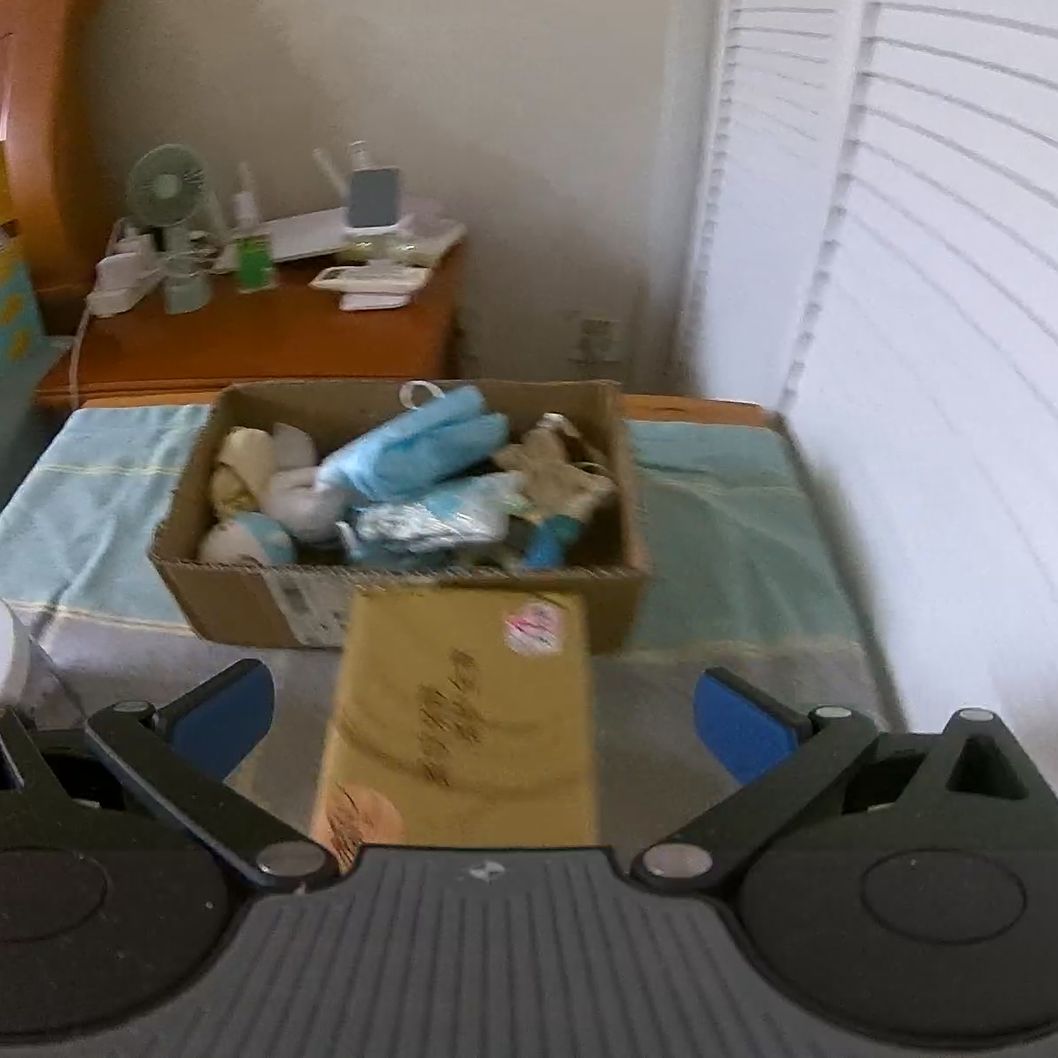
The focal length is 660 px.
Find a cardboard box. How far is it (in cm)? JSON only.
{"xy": [462, 706], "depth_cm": 22.8}
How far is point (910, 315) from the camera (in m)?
0.291
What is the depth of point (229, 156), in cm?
80.9
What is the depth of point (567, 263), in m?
0.927
